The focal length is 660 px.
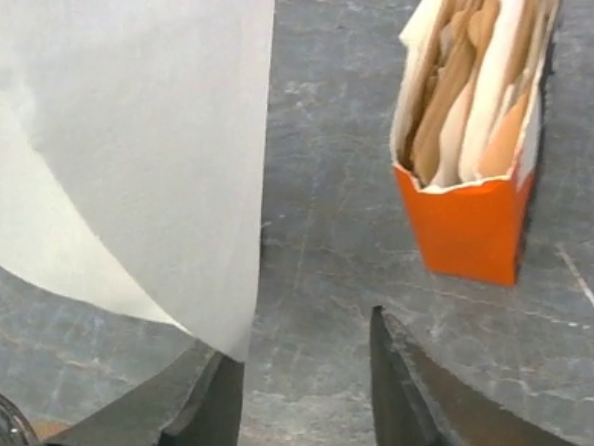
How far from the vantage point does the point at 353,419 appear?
37.8cm

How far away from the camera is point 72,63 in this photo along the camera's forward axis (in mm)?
80

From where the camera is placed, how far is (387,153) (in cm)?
45.1

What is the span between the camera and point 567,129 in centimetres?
42.0

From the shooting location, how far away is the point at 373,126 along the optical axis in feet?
1.523

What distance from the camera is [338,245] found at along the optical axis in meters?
0.431

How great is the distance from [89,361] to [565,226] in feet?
1.052

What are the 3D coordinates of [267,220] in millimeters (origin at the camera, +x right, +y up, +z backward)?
(-19, 1, -455)

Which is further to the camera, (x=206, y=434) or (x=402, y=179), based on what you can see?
(x=402, y=179)

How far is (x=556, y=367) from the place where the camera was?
14.10 inches

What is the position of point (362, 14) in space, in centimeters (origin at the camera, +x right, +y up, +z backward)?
(5.1, 15.9, -51.1)

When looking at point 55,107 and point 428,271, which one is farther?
point 428,271

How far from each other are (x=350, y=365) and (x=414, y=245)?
8.6cm

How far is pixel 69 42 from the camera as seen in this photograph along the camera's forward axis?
80mm

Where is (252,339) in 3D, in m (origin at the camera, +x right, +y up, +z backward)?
(-0.028, -0.075, -0.419)

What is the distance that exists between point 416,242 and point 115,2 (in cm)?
30.9

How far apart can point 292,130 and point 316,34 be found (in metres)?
0.087

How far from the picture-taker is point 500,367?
1.204 ft

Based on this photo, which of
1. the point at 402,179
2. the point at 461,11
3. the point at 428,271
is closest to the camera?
the point at 402,179

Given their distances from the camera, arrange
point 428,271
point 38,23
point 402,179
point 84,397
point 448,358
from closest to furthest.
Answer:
point 38,23, point 402,179, point 448,358, point 428,271, point 84,397

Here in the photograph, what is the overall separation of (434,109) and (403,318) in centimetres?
14.2

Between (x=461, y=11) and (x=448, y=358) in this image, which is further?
(x=448, y=358)

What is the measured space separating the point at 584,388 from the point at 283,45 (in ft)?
1.084
